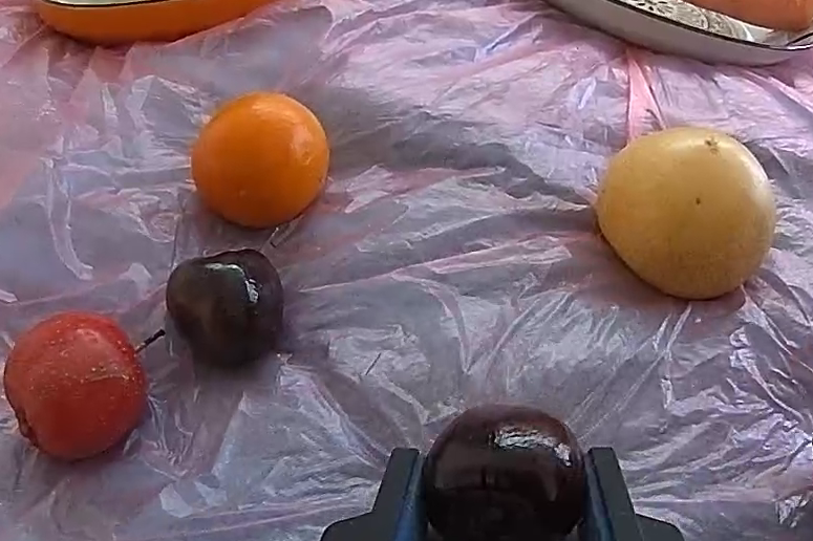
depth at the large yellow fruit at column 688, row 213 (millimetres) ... 163
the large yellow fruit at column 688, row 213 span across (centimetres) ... 5.0
